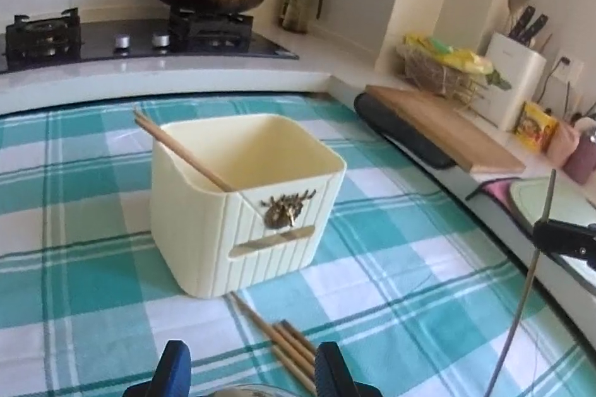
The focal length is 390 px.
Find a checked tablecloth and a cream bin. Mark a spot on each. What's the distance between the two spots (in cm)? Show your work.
Checked tablecloth: pixel (14, 291), depth ~ 33.9 cm
Cream bin: pixel (247, 209), depth ~ 31.7 cm
Gap in the image plane ~ 24.5 cm
Depth gap = 33.9 - 31.7 = 2.2 cm
Total distance = sqrt(gap in the image plane**2 + depth gap**2) = sqrt(24.5**2 + 2.2**2) = 24.6 cm
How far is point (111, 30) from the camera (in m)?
0.877
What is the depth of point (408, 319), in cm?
40.3
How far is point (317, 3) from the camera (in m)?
1.091
